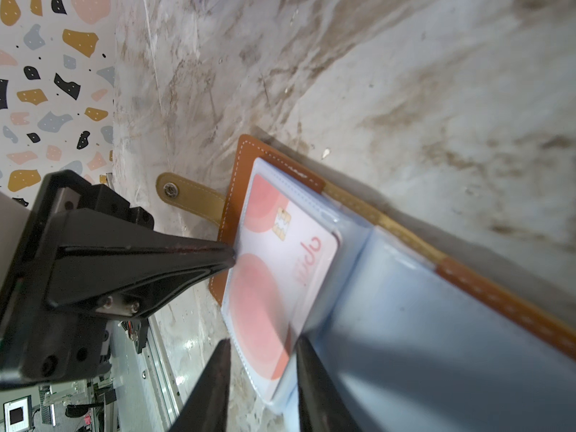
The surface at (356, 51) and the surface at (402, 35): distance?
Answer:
15 mm
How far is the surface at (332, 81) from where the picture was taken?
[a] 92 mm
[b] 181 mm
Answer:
a
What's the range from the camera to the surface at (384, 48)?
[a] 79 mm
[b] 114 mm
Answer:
a
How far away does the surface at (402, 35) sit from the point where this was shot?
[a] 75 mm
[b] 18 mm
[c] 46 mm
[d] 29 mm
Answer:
a
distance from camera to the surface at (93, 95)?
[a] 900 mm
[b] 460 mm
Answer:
b
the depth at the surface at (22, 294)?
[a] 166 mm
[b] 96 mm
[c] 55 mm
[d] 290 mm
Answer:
b
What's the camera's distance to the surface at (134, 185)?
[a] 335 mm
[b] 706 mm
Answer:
a
